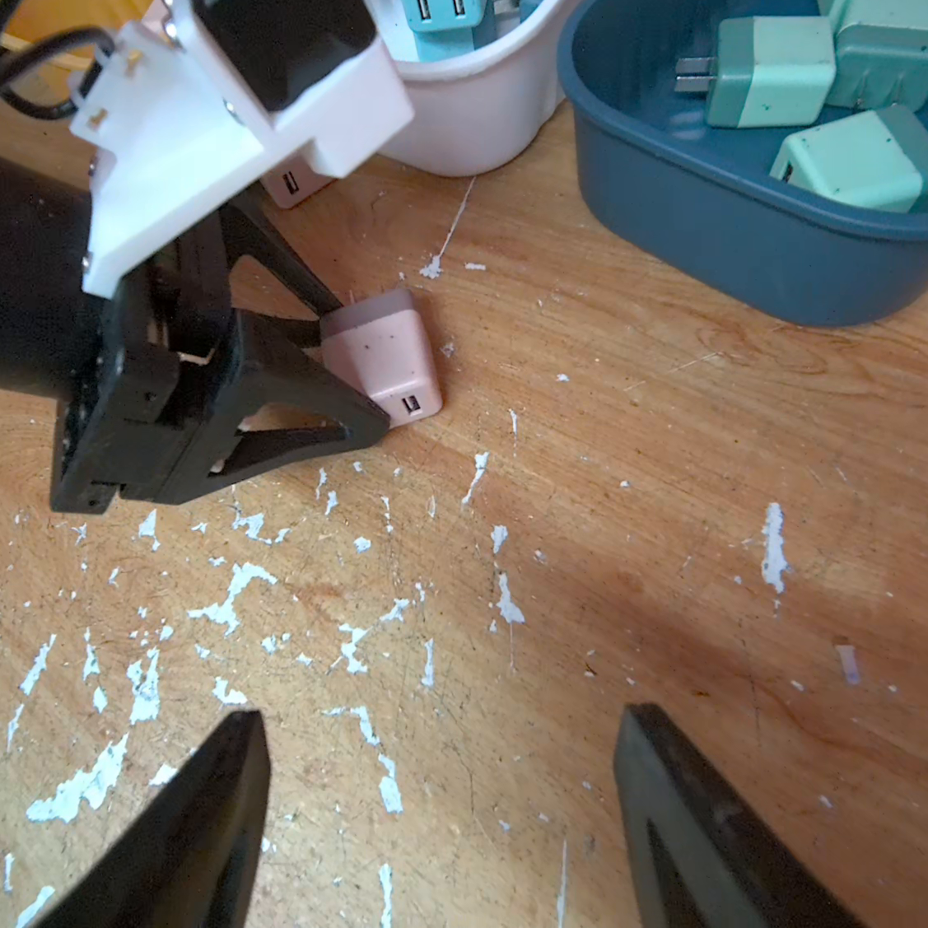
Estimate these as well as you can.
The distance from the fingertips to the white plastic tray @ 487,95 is 0.227 metres.
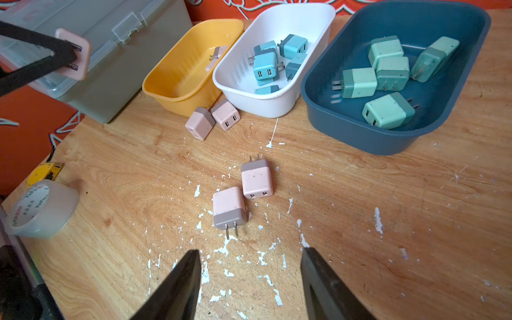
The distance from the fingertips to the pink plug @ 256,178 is 0.159 metres.
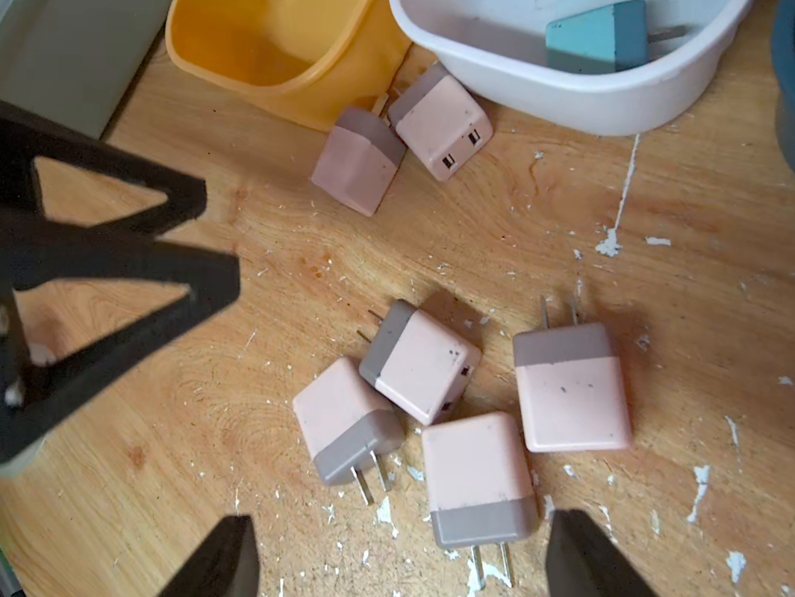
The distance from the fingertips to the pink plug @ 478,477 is 0.122 metres.
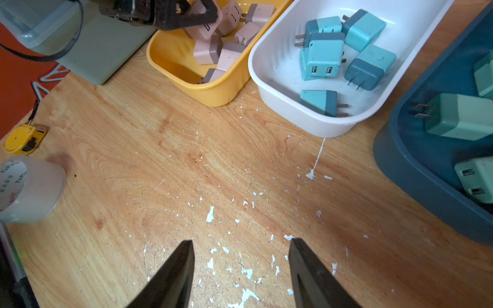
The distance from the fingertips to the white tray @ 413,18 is 0.370 metres.
